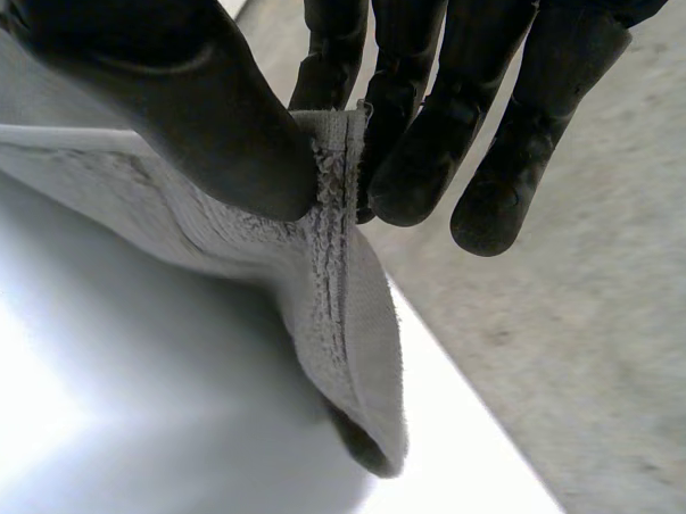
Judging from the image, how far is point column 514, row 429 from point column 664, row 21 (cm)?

Somewhere around 50.3cm.

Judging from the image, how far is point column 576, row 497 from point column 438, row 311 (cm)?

Somewhere around 26.7cm.

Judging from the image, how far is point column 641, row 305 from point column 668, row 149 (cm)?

Somewhere around 17.3cm.

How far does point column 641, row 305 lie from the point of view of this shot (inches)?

That's 19.1in.

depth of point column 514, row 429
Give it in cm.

Around 55.0cm.

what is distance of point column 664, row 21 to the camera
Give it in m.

Maybe 0.495m.

